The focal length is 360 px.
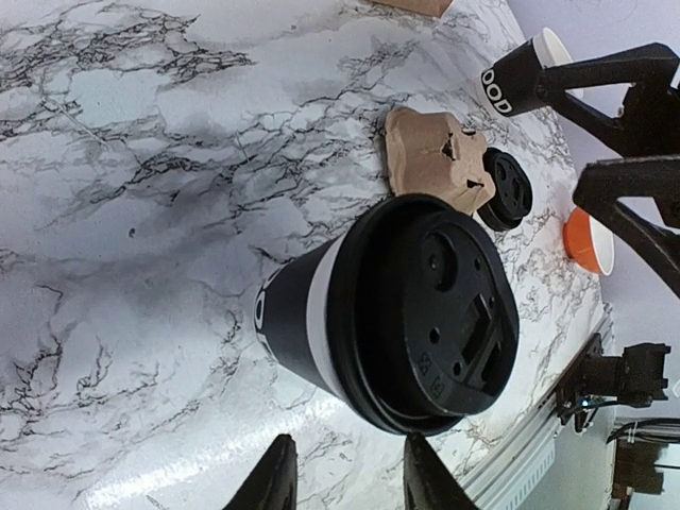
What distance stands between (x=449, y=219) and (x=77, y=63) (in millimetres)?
229

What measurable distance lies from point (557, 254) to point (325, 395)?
385 mm

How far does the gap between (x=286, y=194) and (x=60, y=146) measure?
0.473 ft

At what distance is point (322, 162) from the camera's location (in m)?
0.242

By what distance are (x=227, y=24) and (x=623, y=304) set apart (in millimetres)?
775

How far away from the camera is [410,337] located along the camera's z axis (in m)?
0.100

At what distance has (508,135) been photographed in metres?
0.401

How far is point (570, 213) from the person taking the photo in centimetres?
48.7

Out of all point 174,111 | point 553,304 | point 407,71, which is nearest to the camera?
point 174,111

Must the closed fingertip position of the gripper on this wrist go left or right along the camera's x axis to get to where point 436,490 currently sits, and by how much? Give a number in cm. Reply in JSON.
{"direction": "right", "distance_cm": 1.8}

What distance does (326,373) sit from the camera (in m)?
0.114

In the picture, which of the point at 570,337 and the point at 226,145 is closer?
the point at 226,145

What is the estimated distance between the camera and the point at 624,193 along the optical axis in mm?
93

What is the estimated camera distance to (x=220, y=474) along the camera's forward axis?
176 mm

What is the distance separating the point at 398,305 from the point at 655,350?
1.587ft

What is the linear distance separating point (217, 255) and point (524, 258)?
0.333 meters

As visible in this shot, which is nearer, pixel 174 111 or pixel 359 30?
pixel 174 111

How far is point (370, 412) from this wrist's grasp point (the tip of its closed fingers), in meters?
0.017

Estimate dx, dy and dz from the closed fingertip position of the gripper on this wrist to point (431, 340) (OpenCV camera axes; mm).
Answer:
(26, -28, 16)

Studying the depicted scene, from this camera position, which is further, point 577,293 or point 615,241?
point 615,241

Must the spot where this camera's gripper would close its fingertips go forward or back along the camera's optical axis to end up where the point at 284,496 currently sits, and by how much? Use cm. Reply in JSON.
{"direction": "back", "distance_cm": 1.8}

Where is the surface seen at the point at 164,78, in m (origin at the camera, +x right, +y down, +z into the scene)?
(-0.114, -0.115, 0.185)

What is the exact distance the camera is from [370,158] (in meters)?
0.267

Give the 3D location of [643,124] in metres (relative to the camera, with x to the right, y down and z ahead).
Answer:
(0.153, -0.071, 0.132)

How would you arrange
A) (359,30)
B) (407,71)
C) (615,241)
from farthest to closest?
(615,241), (407,71), (359,30)

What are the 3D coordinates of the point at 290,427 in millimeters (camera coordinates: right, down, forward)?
(-35, 103, 205)

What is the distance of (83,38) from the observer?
0.506ft
